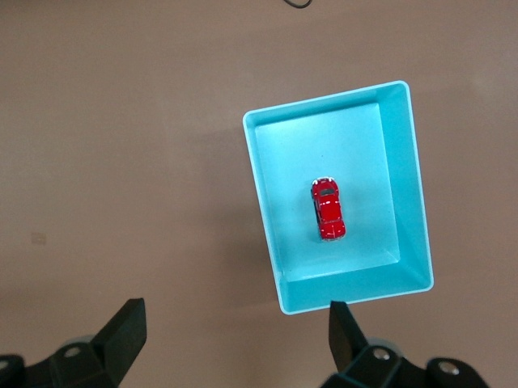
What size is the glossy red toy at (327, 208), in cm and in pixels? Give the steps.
True size ≈ 11.0 cm
Edge pixels: (322, 177), (333, 239)
Apparent size = √((333 - 322)² + (239 - 177)²) = 63 px
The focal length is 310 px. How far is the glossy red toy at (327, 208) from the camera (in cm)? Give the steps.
Depth = focal length × true size / apparent size = 310 × 11.0 / 63 = 54.1 cm
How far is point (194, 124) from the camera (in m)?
0.554
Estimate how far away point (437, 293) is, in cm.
58.3
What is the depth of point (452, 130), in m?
0.541
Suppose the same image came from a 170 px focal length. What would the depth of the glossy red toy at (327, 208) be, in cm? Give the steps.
Depth = focal length × true size / apparent size = 170 × 11.0 / 63 = 29.7 cm
